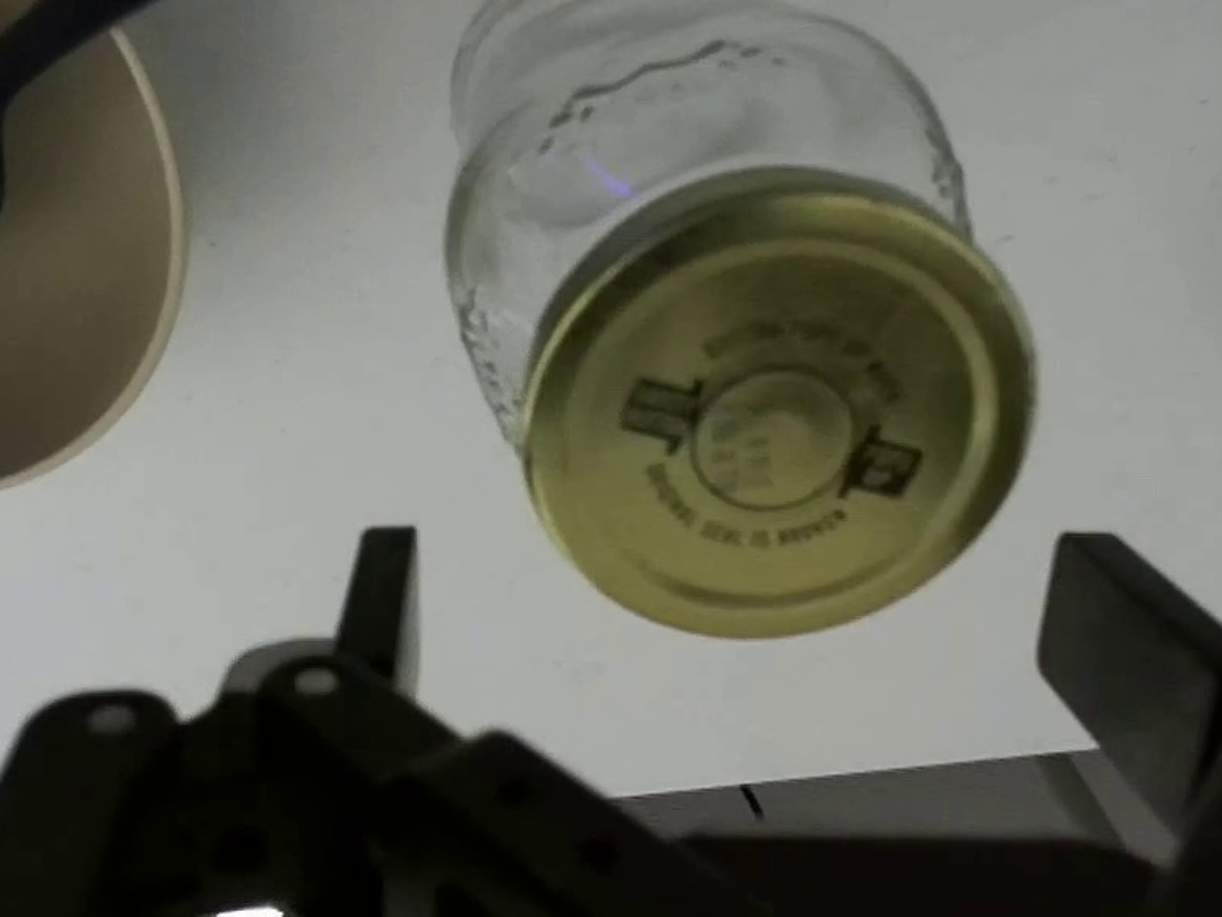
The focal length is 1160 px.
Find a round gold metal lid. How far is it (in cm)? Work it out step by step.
Location: (777, 421)
Opposite edges: (536, 358), (1021, 455)
Size in pixels = √((1021 - 536)² + (455 - 358)²) = 495 px
Actual size ≈ 6.3 cm
Distance from the camera = focal length × actual size / size in pixels = 1160 × 6.3 / 495 = 14.8 cm
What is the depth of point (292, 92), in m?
0.29
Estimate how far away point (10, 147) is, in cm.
27.3
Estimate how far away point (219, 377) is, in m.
0.33
